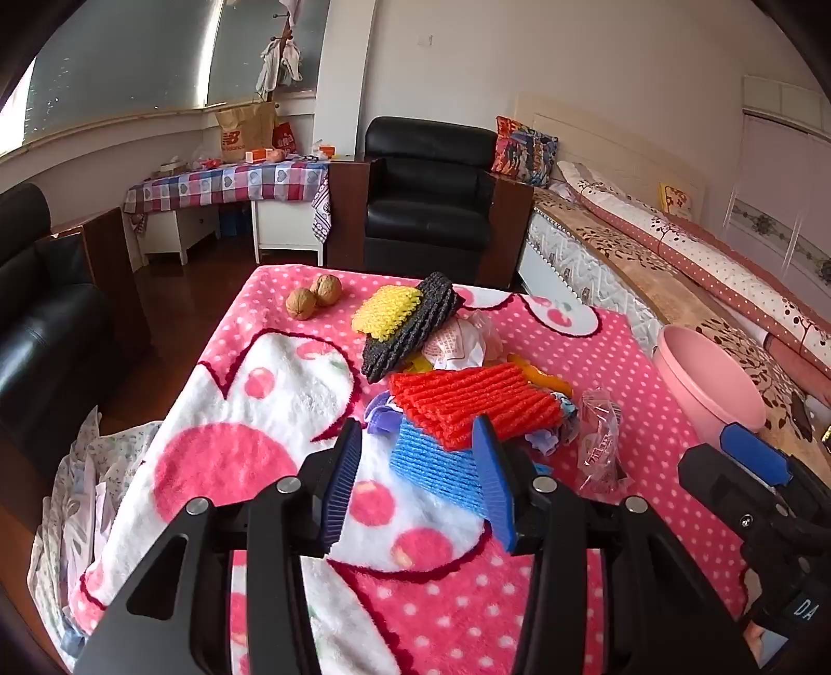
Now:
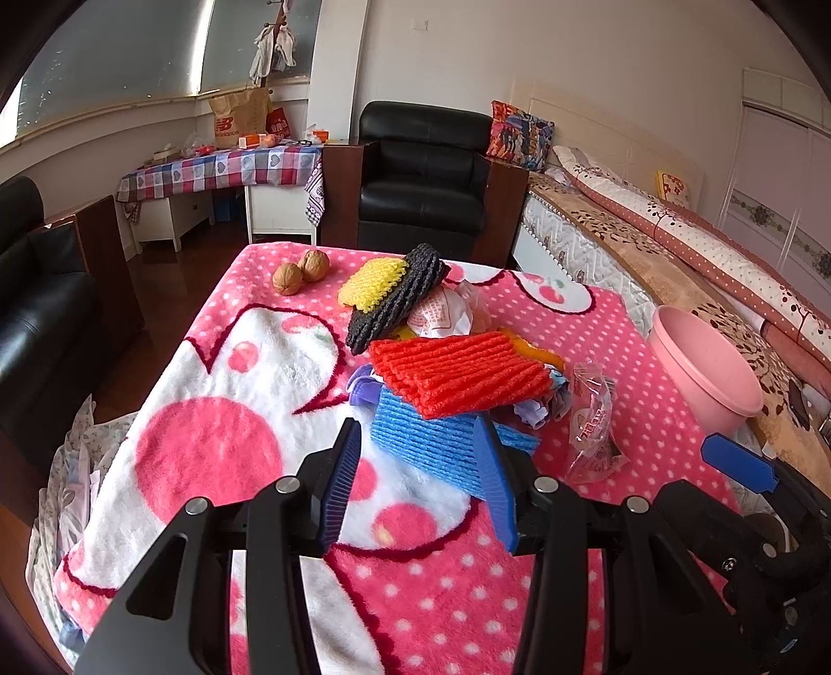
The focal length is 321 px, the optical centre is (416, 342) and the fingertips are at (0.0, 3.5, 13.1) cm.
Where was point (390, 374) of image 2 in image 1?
[410, 406]
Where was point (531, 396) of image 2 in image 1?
[543, 427]
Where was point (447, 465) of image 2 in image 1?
[463, 491]
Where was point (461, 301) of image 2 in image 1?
[474, 332]
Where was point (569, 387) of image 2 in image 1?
[578, 414]
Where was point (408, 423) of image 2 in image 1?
[427, 453]
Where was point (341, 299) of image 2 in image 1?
[355, 326]
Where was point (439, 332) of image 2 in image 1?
[453, 363]
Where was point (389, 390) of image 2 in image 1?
[410, 422]
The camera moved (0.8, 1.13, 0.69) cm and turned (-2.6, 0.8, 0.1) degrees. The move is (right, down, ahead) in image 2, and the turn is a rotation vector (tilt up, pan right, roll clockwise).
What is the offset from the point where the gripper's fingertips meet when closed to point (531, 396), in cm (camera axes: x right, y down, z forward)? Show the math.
In image 1: (543, 427)
Lens distortion: too large to triangulate
Depth ~ 16.6 cm
Right of the camera ~ 6.3 cm
Down from the camera ~ 3.0 cm
From the fingertips = (right, down, depth) - fingertips = (6.3, 3.0, 16.6) - (0.0, 3.5, 13.1) = (6.3, -0.5, 3.5) cm
Between the fingers? no
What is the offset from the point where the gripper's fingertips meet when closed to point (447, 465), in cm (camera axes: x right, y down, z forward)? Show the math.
In image 1: (463, 491)
Lens distortion: too large to triangulate
Depth ~ 17.0 cm
Right of the camera ~ 1.7 cm
Down from the camera ~ 6.9 cm
From the fingertips = (right, down, depth) - fingertips = (1.7, 6.9, 17.0) - (0.0, 3.5, 13.1) = (1.7, 3.4, 3.9) cm
Between the fingers? no
